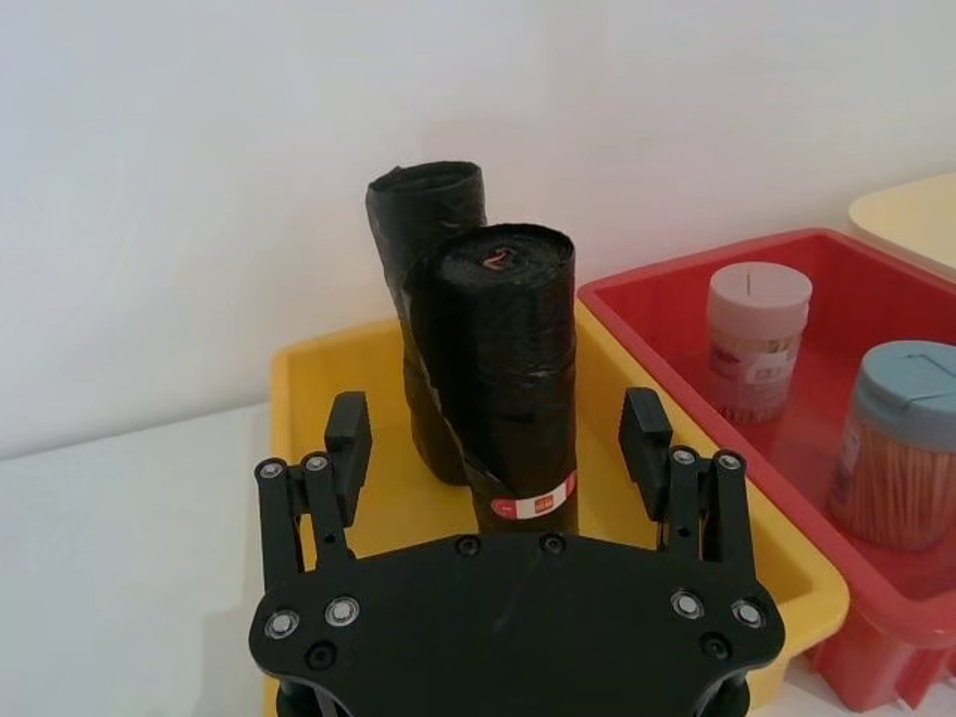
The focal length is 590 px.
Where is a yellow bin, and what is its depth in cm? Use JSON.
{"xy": [407, 508], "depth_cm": 33.4}
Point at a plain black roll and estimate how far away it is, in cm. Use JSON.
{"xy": [489, 299], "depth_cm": 17.1}
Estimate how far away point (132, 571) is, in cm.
32.3
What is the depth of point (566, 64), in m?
0.344
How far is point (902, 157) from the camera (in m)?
0.433
